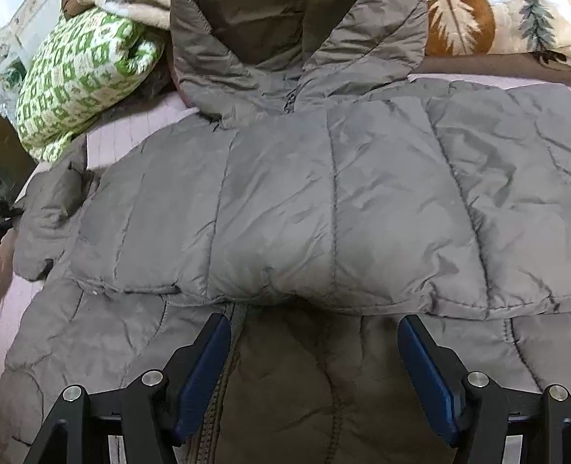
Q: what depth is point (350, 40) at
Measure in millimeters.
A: 250 millimeters.
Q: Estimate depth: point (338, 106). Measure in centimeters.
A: 22.5 centimeters.
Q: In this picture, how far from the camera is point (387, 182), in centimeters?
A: 15.4 centimeters.
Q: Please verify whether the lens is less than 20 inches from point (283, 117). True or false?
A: True.
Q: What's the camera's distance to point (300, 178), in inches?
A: 6.8 inches.
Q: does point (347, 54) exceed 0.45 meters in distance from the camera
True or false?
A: False.
